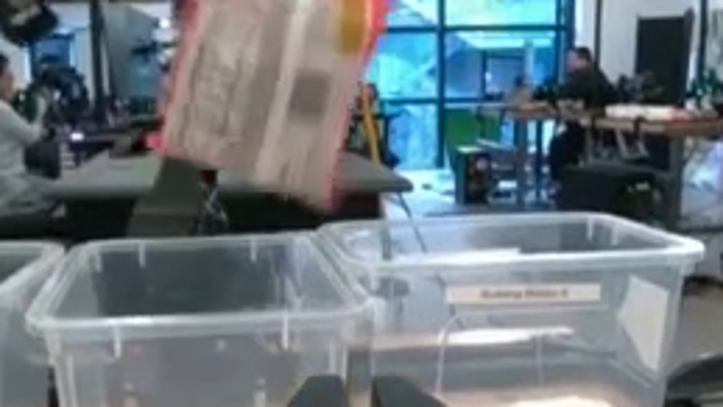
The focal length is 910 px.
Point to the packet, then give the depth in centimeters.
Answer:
[266, 65], 48.3 centimeters

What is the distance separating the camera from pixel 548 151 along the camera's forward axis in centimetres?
565.7

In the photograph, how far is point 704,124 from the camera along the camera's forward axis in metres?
4.80

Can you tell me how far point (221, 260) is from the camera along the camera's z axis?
67.9 centimetres

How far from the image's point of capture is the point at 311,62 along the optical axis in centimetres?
48.5

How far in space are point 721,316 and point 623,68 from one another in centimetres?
229.4

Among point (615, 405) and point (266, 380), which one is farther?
point (615, 405)

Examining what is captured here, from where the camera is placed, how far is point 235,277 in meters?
0.68

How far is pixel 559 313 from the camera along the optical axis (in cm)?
63.3

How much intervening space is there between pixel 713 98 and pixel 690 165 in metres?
0.47

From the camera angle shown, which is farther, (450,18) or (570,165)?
(450,18)

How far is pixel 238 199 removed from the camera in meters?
1.09

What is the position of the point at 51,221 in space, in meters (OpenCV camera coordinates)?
(-0.397, 0.023, 1.127)

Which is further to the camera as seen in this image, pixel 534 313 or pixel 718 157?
pixel 718 157

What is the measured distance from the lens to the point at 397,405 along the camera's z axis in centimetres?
9.5

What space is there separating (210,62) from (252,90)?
0.090 ft

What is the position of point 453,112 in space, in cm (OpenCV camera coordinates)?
(57.6, -57.4, 593.6)

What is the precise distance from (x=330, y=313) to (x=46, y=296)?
0.552 feet
